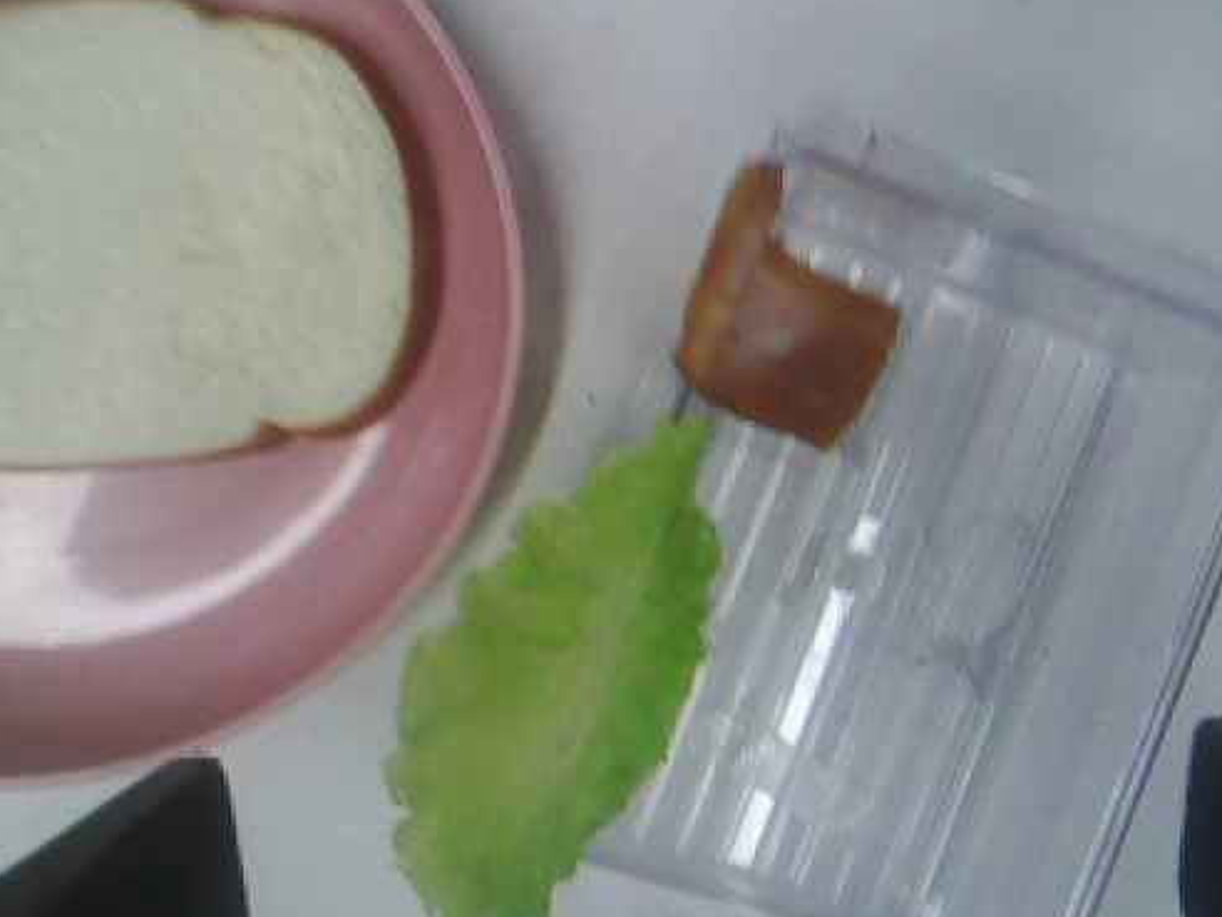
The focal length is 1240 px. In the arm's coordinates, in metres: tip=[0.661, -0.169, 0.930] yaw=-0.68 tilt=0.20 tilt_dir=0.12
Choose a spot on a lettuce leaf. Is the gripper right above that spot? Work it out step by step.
Lettuce leaf: pixel (537, 709)
Spot straight below the gripper: (595, 536)
Offset right in the picture ≈ -0.012 m
Offset up in the picture ≈ -0.035 m
Picture right, in the arm's axes = (cos(yaw), sin(yaw)) = (cos(-0.68), sin(-0.68)) = (0.778, -0.629)
Picture up, in the arm's axes = (-sin(yaw), cos(yaw)) = (0.629, 0.778)
Move = offset right * picture right + offset up * picture up = -0.012 * (0.778, -0.629) + (-0.035) * (0.629, 0.778) = (-0.031, -0.020) m
Target = tip + move = (0.661, -0.169) + (-0.031, -0.020) = (0.630, -0.189) m
Length of the move = sqrt((-0.031)^2 + (-0.020)^2) = 0.037 m
Lined up (within 0.02 m)? 0.037 >= 0.02, so no
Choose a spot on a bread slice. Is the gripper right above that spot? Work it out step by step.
Bread slice: pixel (157, 242)
Spot straight below the gripper: (595, 536)
Offset right in the picture ≈ -0.086 m
Offset up in the picture ≈ 0.051 m
Picture right, in the arm's axes = (cos(yaw), sin(yaw)) = (cos(-0.68), sin(-0.68)) = (0.778, -0.629)
Picture up, in the arm's axes = (-sin(yaw), cos(yaw)) = (0.629, 0.778)
Move = offset right * picture right + offset up * picture up = -0.086 * (0.778, -0.629) + 0.051 * (0.629, 0.778) = (-0.035, 0.094) m
Target = tip + move = (0.661, -0.169) + (-0.035, 0.094) = (0.626, -0.075) m
Length of the move = sqrt((-0.035)^2 + 0.094^2) = 0.100 m
Lined up (within 0.02 m)? 0.100 >= 0.02, so no
